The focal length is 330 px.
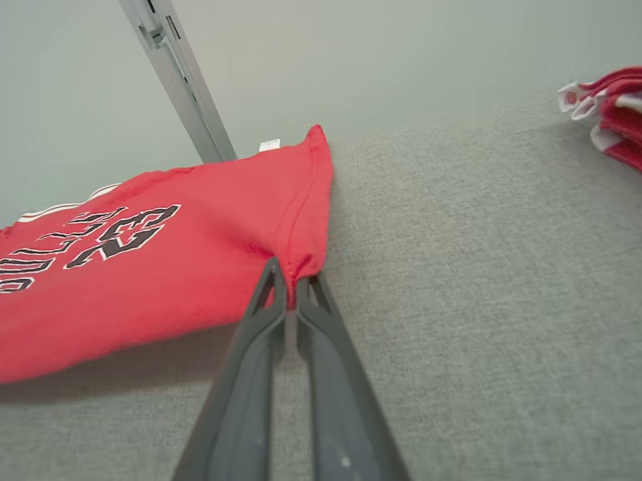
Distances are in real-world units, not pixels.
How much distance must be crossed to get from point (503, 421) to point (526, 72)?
0.637m

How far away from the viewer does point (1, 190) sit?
2.173 feet

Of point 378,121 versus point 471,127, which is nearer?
point 471,127

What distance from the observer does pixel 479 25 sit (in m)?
0.533

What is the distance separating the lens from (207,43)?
51.8cm

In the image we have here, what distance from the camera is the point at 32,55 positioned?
1.640 feet

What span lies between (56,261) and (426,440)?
252 millimetres

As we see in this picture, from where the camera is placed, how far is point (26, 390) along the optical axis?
0.557ft

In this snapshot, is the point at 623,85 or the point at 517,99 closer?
the point at 623,85

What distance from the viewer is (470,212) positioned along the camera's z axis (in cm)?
20.2

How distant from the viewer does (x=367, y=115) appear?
0.612m

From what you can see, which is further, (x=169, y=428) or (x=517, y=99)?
(x=517, y=99)

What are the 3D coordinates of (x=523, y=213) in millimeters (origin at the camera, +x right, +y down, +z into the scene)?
(109, -15, 192)

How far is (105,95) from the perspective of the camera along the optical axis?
0.554 meters

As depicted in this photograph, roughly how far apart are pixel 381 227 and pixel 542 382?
108 millimetres

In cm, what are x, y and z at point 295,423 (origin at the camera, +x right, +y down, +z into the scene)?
(-1.0, 7.4, 13.3)

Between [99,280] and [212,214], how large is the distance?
0.076 m

